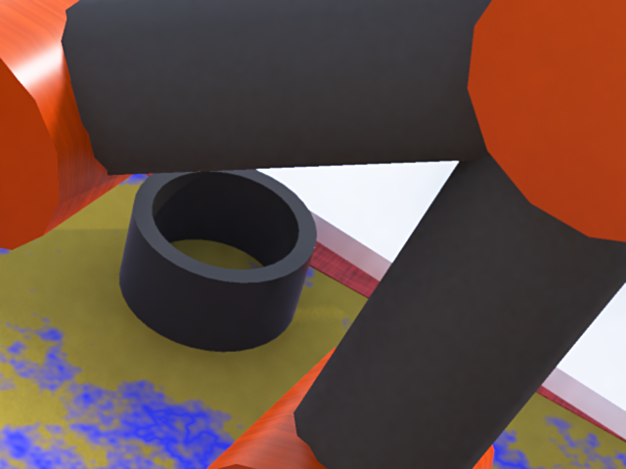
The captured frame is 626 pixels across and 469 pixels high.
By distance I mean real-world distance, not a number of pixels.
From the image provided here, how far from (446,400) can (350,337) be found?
0.046 metres

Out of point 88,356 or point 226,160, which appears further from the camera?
point 88,356

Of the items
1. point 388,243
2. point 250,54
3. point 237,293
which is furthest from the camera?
point 388,243

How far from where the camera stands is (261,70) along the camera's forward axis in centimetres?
48.7

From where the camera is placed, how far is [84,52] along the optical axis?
0.528 m

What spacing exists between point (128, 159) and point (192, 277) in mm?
243

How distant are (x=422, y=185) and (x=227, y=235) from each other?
0.127 m

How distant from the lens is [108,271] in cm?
83.2

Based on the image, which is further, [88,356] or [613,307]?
[613,307]

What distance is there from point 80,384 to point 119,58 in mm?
284

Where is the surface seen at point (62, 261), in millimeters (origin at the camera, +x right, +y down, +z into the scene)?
(-130, 14, 830)

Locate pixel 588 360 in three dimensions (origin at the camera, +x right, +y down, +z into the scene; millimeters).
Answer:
(145, 66, 839)

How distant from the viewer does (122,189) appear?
886 mm

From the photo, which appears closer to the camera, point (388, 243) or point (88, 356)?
point (88, 356)

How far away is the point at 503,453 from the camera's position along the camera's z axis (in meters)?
0.797

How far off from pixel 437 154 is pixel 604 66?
79 millimetres

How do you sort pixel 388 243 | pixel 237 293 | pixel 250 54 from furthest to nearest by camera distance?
pixel 388 243, pixel 237 293, pixel 250 54

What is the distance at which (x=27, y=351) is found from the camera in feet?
2.546

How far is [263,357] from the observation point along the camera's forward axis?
0.810m

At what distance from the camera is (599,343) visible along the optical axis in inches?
33.52

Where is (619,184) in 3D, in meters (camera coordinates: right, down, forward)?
(0.082, -0.013, 0.425)

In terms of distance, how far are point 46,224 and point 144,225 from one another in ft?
0.823

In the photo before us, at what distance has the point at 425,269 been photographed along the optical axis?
19.71 inches
